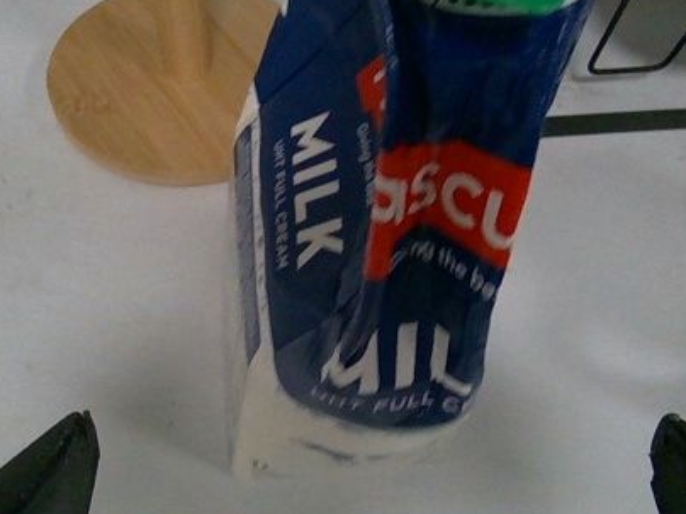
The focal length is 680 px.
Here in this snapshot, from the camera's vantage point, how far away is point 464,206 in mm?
92

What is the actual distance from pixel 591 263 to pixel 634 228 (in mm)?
30

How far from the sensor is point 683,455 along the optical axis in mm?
95

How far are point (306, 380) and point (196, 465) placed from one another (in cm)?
12.6

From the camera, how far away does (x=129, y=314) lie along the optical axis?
25.4cm

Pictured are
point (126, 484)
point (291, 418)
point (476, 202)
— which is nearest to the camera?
point (476, 202)

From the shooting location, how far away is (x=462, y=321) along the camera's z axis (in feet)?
0.34

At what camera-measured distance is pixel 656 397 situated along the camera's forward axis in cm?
25.9

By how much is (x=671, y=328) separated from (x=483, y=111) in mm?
229

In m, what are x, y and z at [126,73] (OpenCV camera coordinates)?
(-0.098, -0.082, 0.302)

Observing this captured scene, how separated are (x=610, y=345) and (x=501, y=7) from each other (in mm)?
224

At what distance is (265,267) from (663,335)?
196 mm

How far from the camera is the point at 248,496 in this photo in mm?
223

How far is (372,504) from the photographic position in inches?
8.91

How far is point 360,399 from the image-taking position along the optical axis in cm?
11.3

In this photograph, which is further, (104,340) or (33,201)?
(33,201)

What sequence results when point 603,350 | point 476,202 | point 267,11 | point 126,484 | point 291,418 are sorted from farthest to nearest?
point 267,11 → point 603,350 → point 126,484 → point 291,418 → point 476,202

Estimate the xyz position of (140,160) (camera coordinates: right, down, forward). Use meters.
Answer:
(-0.084, -0.040, 0.277)

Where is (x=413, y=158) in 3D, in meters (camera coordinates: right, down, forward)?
(0.009, -0.012, 0.087)

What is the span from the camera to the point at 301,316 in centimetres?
12.8

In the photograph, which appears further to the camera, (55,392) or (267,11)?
(267,11)

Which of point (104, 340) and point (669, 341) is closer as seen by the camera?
point (104, 340)

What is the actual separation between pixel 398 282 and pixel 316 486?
0.14 meters
